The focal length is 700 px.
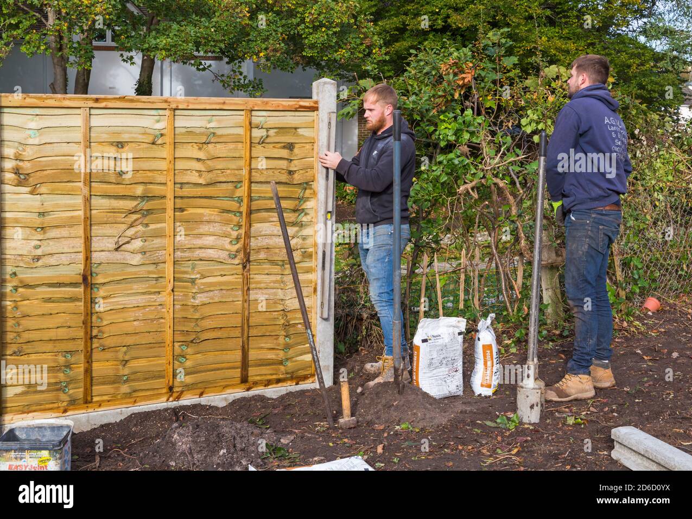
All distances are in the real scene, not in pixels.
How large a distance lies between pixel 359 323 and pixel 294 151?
1810 mm

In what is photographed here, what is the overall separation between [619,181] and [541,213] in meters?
0.64

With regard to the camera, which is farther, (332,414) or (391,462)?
(332,414)

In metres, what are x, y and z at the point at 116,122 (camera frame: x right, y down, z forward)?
(-1.41, -0.84, 4.32)

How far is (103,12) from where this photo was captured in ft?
44.2

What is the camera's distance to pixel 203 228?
465cm

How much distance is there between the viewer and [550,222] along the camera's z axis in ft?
20.0

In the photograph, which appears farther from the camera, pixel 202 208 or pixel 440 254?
pixel 440 254

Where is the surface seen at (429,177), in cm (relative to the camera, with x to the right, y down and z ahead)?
(67, -67, 572)

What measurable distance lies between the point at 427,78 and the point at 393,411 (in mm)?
2928

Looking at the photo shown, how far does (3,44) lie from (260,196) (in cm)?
1228

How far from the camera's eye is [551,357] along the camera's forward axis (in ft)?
18.6

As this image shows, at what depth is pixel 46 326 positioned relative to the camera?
430cm

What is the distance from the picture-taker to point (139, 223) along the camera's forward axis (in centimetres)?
446

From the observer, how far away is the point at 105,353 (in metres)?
4.48

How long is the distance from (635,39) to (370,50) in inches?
297

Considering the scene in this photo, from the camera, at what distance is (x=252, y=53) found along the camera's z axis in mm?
16432

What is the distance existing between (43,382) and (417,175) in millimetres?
3362

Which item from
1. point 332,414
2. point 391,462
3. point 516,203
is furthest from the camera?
point 516,203

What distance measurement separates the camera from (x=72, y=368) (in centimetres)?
439

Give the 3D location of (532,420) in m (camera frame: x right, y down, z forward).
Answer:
(1.12, 0.96, 4.22)

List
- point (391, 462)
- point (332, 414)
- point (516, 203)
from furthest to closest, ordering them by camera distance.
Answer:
point (516, 203) → point (332, 414) → point (391, 462)

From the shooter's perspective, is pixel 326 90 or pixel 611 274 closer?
pixel 326 90
